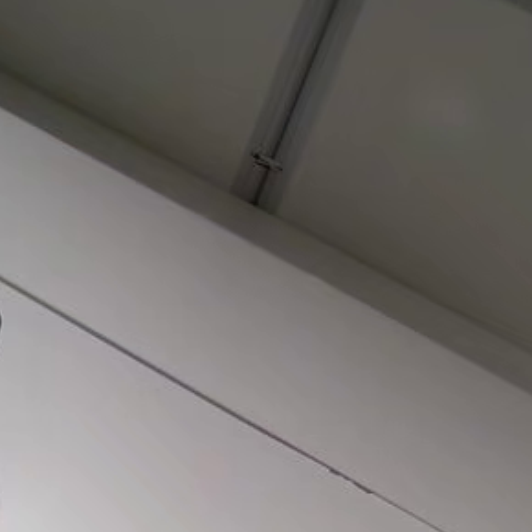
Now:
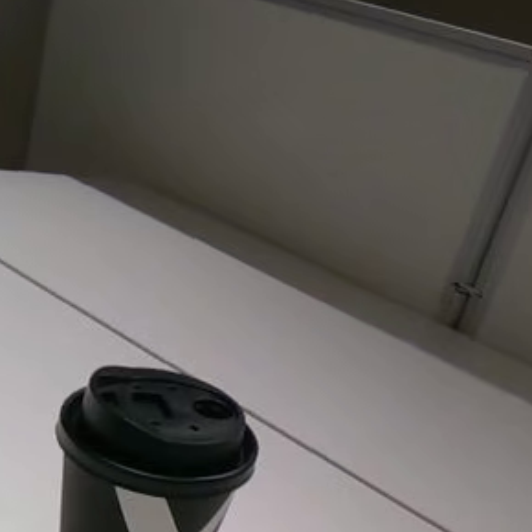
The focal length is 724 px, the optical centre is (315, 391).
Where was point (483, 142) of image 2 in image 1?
out of view
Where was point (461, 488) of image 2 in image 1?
[253, 370]
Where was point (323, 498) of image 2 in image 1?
[98, 381]
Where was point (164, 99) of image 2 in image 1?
out of view
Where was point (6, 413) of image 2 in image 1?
out of view
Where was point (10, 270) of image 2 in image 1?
out of view
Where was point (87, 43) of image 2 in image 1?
out of view
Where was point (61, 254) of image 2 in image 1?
out of view
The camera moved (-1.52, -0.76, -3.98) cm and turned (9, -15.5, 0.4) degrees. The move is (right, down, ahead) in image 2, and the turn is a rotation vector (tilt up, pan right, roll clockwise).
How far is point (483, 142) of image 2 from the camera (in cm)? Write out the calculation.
Same point in image 1: out of view, so can't triangulate
Depth: about 84.2 cm
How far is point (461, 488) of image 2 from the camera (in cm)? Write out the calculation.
Same point in image 1: (253, 370)
Lens distortion: small
With the camera's turn undone = (253, 370) rotated by (-9, 15.5, -0.4) degrees = (452, 485)
Parallax in x = 452 - 461 = -9 px, too small to triangulate
Depth: about 55.4 cm
